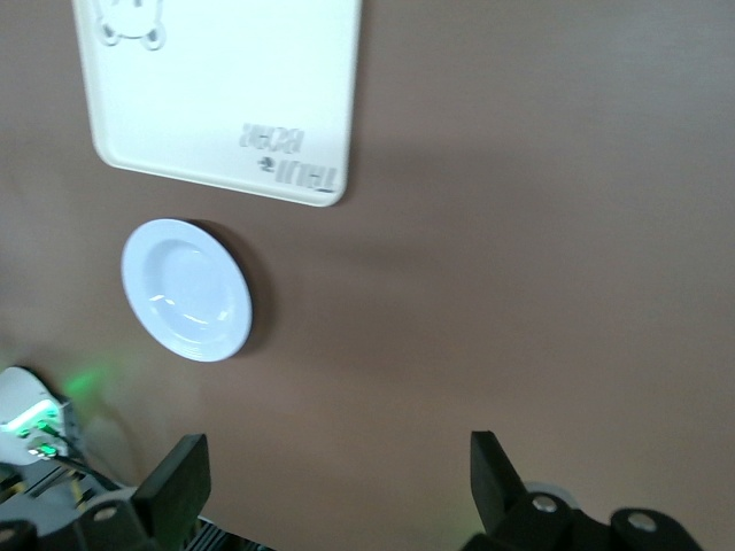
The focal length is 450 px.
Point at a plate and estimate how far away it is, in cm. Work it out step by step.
Pixel: (185, 286)
Endpoints: (143, 225), (230, 355)
Apparent size = √((230 - 143)² + (355 - 225)²) = 156 px
Actual size ≈ 21.7 cm
Depth = focal length × actual size / apparent size = 450 × 21.7 / 156 = 62.6 cm
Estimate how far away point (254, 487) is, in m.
0.786
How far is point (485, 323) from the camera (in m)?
0.525
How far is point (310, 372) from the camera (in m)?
0.645
